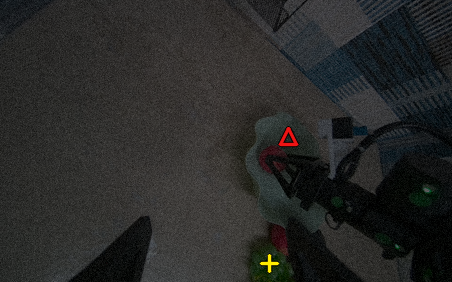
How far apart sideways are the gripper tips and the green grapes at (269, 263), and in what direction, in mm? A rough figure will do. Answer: 90 millimetres to the right
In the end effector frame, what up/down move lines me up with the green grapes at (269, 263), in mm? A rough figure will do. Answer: 215 millimetres down
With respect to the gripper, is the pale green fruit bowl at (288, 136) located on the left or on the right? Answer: right
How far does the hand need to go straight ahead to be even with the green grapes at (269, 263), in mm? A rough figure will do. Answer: 88 millimetres
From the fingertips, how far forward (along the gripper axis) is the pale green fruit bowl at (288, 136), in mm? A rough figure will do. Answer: 271 millimetres
